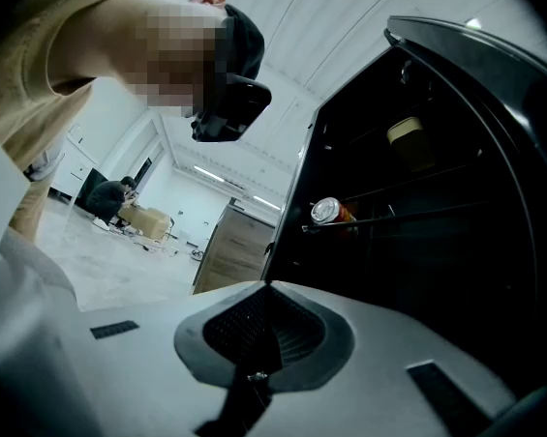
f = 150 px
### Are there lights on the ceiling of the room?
Yes, there are.

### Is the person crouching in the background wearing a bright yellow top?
No, the crouching person is wearing dark clothing.

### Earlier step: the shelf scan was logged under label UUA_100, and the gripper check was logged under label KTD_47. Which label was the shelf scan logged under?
The shelf scan was logged under label UUA_100.

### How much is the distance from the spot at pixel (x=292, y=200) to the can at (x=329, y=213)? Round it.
8 cm

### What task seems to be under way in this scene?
Items seem to be getting placed on or taken from the shelves of a dark cabinet.

